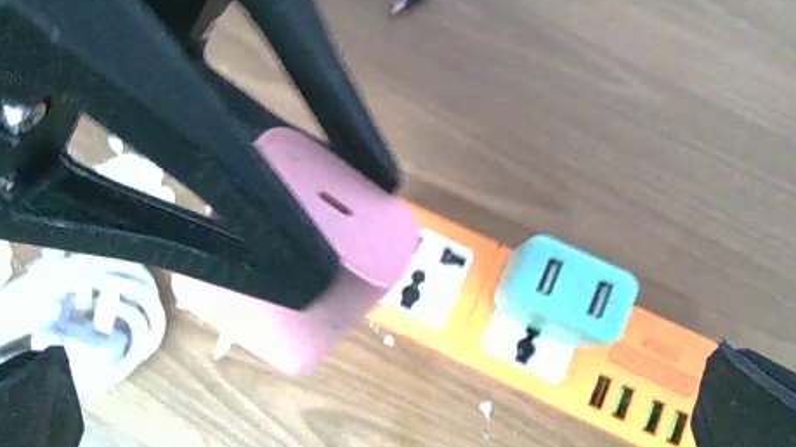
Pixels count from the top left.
Which side of the pink plug near [370, 227] is the inner side, facing the orange power strip near [632, 387], in the image, left or right?
a. left
b. right
b

If the camera moved only as far as the pink plug near [370, 227] is away, would it still fall short of the orange power strip near [632, 387]?
a. yes
b. no
a

A pointer held at the orange power strip near [632, 387] should indicate the pink plug near [370, 227]. Which way in the image does it aim horizontally, right or left?
a. left
b. right
a

If the gripper traveled in a straight line from the camera to each object, which trip would be longer, the orange power strip near [632, 387] or the pink plug near [370, 227]?
a. the orange power strip
b. the pink plug
a

With a dark bar growing down from the image's top, would the orange power strip near [632, 387] stay uncovered longer than the pink plug near [370, 227]?
a. yes
b. no
a

